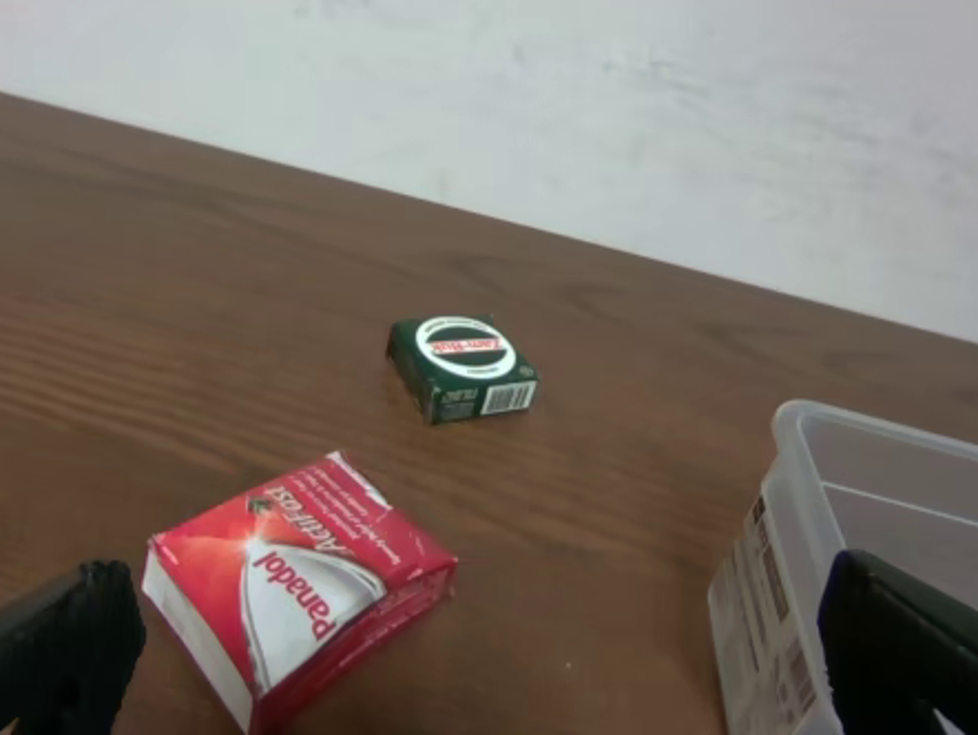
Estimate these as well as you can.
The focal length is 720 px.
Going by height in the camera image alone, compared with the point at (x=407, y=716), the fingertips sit higher.
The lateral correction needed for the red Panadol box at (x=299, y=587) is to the left.
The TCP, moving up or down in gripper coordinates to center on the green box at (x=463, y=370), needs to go 10.8 cm down.
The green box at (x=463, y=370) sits 28.0 cm from the gripper's fingertips.
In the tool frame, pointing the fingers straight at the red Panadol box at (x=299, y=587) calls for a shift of 5.3 cm left and 10.5 cm down.
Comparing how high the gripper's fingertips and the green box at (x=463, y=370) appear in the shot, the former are lower.
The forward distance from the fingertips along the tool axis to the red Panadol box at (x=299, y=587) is 10.5 cm.
